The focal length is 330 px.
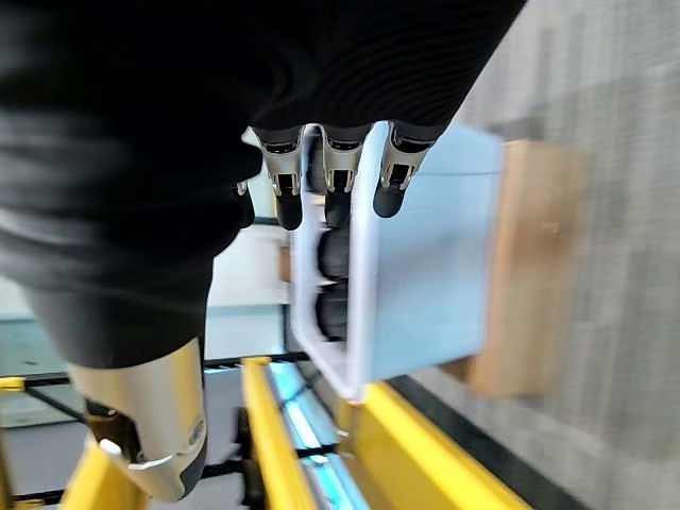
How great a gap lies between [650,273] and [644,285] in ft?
0.06

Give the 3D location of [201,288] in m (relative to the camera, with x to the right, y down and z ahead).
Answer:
(-0.029, 0.004, 0.081)

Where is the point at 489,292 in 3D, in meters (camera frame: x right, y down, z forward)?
(0.275, 0.034, 0.558)

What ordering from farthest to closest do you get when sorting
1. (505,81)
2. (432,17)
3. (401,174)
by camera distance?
(505,81) → (401,174) → (432,17)

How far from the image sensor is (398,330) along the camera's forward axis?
50.7 cm

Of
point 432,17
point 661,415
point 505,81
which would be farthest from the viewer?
point 505,81

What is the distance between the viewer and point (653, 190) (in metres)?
0.46

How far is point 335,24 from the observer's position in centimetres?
6.2

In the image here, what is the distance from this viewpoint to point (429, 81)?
0.08 meters

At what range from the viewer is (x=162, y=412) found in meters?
0.10

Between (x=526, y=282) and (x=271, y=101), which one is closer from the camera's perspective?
(x=271, y=101)

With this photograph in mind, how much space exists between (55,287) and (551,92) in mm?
761

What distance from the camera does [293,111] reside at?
0.290 feet

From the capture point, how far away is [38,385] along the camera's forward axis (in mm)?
928

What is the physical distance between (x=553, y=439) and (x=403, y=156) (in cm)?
71.1

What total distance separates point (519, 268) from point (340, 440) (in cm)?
82.4

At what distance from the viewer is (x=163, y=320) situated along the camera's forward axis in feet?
0.25

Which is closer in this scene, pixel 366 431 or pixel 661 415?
pixel 661 415

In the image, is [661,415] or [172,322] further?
[661,415]

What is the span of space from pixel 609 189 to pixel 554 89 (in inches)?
8.13

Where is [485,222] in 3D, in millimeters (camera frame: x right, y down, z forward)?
(256, -79, 533)

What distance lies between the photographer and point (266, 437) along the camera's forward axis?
27.62 inches

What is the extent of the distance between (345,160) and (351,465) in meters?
1.06
